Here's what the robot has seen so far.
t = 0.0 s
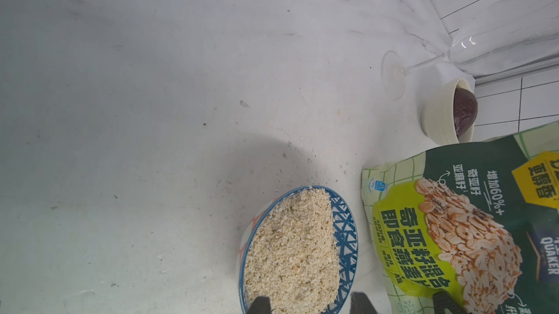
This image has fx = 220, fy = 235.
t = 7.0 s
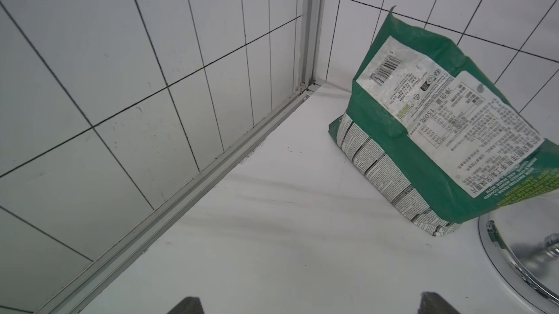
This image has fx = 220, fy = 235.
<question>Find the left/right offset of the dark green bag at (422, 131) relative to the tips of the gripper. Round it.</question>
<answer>right: 14 centimetres</answer>
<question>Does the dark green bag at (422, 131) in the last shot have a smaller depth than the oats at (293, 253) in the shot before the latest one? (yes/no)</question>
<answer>no</answer>
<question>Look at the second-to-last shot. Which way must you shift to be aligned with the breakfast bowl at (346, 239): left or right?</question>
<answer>right</answer>
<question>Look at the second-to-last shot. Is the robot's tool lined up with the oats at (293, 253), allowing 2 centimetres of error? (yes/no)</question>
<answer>no</answer>
